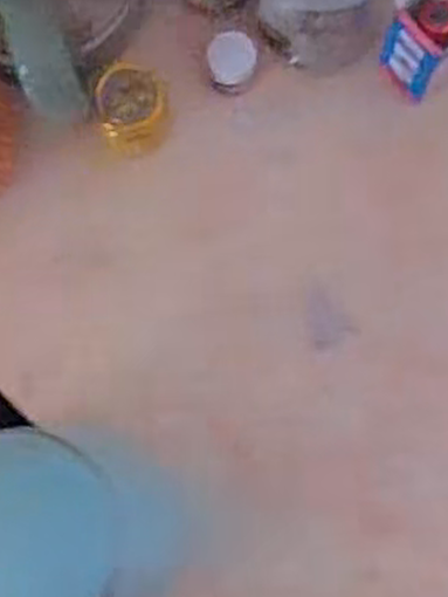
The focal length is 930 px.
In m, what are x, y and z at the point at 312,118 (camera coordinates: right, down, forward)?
(0.063, -0.128, 0.671)

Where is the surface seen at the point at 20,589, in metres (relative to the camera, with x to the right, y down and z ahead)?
(-0.097, 0.138, 0.431)

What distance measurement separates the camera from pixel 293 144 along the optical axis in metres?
0.67

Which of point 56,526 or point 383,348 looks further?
point 383,348

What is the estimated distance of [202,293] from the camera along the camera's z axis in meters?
0.67

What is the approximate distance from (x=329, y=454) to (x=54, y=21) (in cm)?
35.3

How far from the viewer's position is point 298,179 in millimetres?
670

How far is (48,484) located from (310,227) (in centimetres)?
30.4

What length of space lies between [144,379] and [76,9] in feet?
0.85

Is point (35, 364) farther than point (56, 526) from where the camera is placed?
Yes

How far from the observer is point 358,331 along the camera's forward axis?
2.176 feet

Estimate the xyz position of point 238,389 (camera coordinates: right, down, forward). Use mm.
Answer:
(10, 65, 660)

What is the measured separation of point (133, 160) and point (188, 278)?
0.302 feet

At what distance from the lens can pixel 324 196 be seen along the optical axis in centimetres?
67.1

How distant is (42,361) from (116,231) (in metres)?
0.11

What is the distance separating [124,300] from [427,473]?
0.25 metres

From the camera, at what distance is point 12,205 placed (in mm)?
668

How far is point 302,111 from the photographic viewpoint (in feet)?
2.20

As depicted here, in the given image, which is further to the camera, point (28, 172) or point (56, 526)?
point (28, 172)

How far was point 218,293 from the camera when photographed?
0.67 meters

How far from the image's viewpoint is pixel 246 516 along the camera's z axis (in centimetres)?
65.2
